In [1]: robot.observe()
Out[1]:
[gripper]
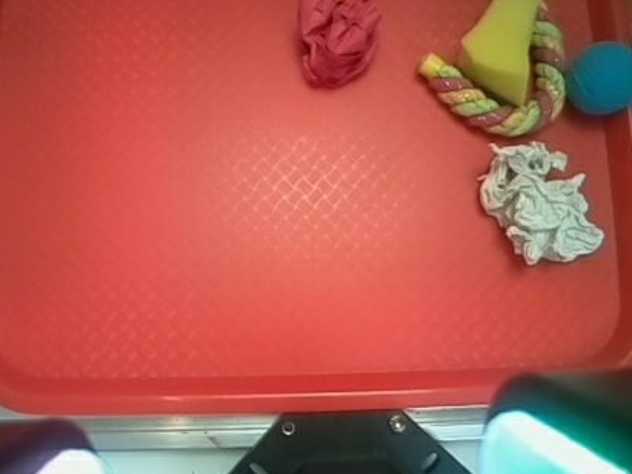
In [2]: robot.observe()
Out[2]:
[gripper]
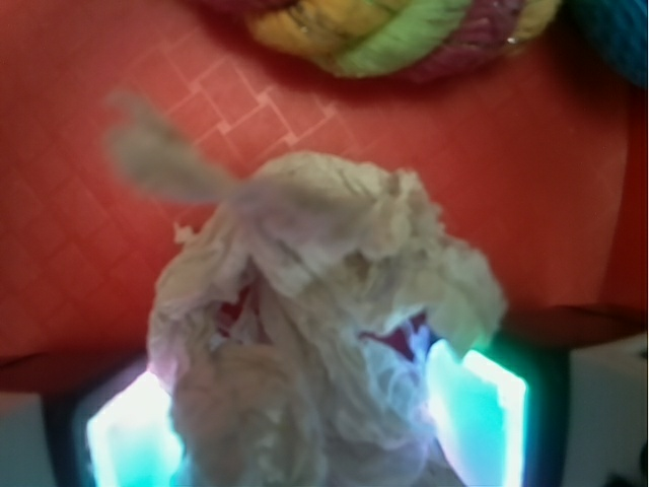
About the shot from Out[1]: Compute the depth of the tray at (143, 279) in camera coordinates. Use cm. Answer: 29.3 cm
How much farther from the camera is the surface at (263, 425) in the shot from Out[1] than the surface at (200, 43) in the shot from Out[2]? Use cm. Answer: 23.0 cm
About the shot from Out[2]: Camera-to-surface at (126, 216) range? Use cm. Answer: 7.2 cm
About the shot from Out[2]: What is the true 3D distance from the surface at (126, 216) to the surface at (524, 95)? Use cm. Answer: 9.6 cm
